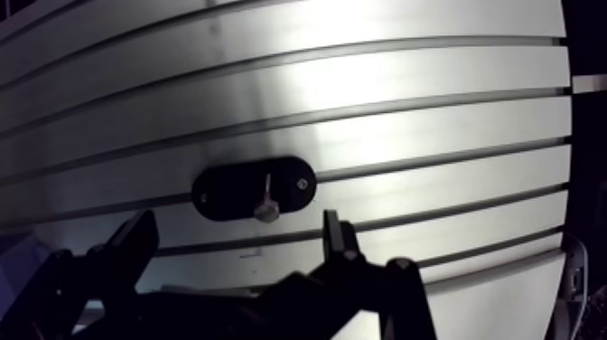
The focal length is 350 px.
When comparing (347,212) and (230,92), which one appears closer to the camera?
(230,92)

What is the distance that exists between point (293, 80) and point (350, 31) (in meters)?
0.06

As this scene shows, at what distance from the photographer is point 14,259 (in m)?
0.26

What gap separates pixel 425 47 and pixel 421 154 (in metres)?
0.09

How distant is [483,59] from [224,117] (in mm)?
226

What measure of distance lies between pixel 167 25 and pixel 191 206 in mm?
158

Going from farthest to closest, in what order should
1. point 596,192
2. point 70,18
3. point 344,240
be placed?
point 596,192 → point 70,18 → point 344,240

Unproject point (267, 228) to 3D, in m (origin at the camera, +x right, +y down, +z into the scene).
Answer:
(-0.028, 0.042, 0.297)

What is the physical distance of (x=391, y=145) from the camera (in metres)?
0.28

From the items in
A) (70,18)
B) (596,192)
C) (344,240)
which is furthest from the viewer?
(596,192)

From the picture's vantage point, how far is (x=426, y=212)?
300 millimetres

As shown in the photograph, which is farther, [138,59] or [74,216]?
[74,216]

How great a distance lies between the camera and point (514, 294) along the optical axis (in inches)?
12.01

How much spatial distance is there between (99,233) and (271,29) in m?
0.25

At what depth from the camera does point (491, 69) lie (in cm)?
25.7

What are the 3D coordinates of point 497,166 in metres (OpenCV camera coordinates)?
(0.181, -0.012, 0.281)

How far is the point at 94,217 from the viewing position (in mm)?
297

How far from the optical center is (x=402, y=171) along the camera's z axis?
0.932 ft

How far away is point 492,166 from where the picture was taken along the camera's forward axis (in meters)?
0.28

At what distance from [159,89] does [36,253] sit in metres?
0.24

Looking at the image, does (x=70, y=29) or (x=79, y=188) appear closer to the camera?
(x=70, y=29)

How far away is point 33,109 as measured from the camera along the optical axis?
0.27m

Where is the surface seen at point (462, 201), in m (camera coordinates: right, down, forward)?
(0.148, 0.020, 0.290)
